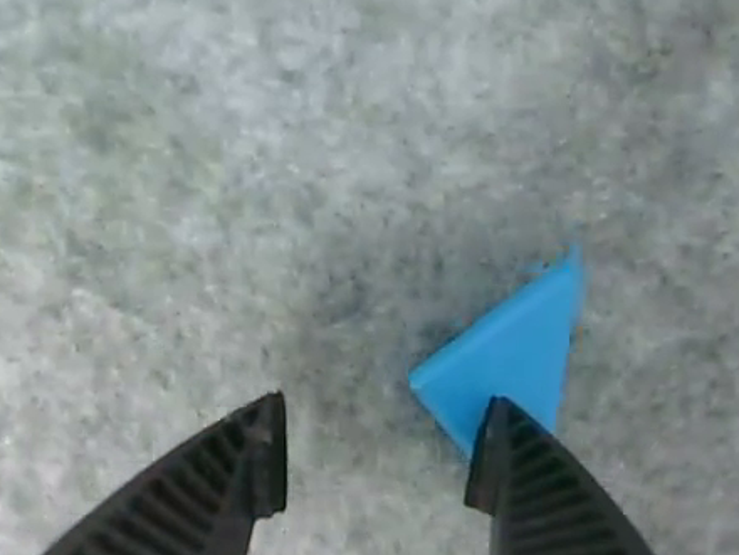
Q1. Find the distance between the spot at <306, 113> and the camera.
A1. 127 mm

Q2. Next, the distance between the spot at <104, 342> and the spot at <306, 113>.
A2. 51 mm

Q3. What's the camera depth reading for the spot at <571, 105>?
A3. 131 mm

